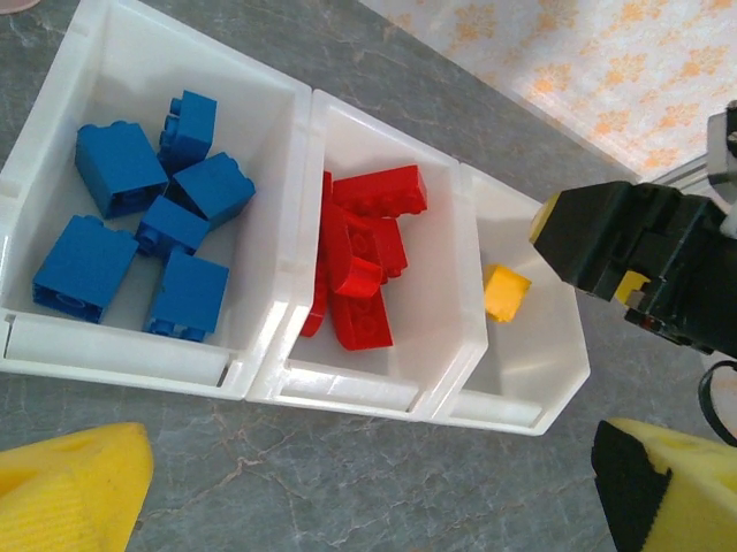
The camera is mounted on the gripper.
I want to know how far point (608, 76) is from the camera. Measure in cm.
approximately 60.3 cm
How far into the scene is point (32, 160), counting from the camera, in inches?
approximately 6.9 in
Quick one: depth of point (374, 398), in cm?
approximately 27.0 cm
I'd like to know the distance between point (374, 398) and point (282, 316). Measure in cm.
approximately 8.7 cm
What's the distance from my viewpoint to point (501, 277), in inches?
approximately 14.4 in
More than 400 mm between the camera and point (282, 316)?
no
